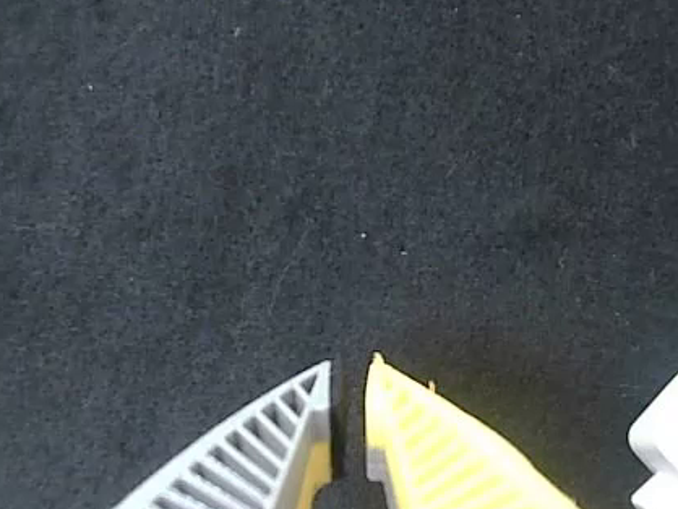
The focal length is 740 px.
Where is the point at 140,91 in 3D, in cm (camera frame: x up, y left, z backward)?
(3.7, 4.4, -17.0)

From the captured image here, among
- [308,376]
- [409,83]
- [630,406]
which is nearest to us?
[308,376]

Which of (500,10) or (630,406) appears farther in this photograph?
(500,10)

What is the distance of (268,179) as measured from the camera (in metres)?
0.162

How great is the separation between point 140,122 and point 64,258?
0.034m

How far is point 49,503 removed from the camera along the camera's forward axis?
0.493 ft

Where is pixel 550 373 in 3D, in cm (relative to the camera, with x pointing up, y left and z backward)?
(-2.4, -4.2, -14.6)

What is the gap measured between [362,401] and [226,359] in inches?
1.16

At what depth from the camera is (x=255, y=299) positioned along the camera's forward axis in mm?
156

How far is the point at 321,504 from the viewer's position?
144 millimetres

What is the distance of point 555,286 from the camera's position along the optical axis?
0.490 feet

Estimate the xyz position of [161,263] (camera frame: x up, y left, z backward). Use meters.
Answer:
(-0.002, 0.038, -0.160)

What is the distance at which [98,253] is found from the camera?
0.531 ft

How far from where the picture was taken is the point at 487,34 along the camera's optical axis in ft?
0.538

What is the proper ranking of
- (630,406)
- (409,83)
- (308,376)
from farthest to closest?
(409,83) → (630,406) → (308,376)

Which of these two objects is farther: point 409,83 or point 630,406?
point 409,83

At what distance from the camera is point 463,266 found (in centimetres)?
15.2

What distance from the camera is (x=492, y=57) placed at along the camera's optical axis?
163 mm

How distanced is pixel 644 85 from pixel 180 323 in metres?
0.111

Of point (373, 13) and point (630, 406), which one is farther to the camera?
point (373, 13)

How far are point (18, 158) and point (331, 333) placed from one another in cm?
8.1

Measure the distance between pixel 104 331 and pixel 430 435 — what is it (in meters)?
0.081

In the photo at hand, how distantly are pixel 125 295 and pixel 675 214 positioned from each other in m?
0.116
